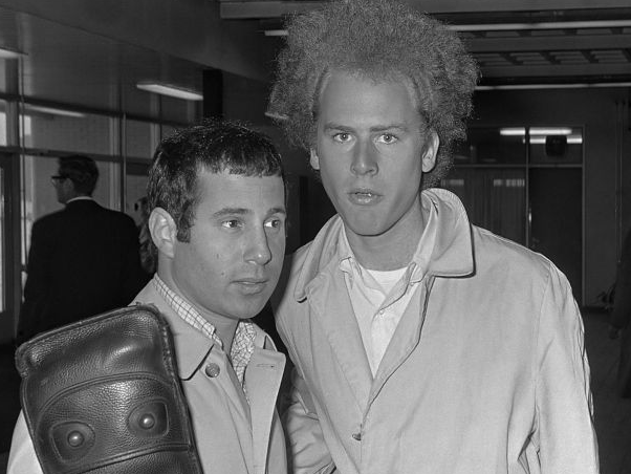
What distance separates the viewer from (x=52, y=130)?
1190 cm

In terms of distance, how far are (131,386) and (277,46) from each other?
9.75 meters

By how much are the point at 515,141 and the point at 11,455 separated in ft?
53.0

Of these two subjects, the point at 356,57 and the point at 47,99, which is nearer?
the point at 356,57

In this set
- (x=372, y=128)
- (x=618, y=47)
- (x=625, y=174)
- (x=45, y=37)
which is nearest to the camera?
(x=372, y=128)

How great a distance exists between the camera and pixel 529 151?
16.8 metres

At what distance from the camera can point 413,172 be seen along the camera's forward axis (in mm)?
1887

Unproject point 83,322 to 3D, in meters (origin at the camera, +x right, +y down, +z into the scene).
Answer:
(-0.27, 0.10, 1.17)

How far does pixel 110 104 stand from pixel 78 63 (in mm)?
3390

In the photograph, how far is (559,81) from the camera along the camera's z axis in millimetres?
12532

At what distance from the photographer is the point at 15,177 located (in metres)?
11.6

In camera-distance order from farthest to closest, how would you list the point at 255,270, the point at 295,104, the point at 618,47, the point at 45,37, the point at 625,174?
the point at 625,174, the point at 618,47, the point at 45,37, the point at 295,104, the point at 255,270

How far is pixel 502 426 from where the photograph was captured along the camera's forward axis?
1.82 m

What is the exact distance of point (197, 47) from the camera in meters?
8.91

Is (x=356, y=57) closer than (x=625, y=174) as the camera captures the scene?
Yes

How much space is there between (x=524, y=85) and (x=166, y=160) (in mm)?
11675

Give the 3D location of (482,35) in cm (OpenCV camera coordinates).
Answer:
(177, -214, 1071)

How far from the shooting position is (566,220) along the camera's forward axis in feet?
54.6

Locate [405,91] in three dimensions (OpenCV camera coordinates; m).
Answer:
(0.17, -0.28, 1.94)

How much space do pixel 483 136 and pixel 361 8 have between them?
15138mm

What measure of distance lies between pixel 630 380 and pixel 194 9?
4.69 m

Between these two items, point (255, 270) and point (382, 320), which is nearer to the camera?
point (255, 270)

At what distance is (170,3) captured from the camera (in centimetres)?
818
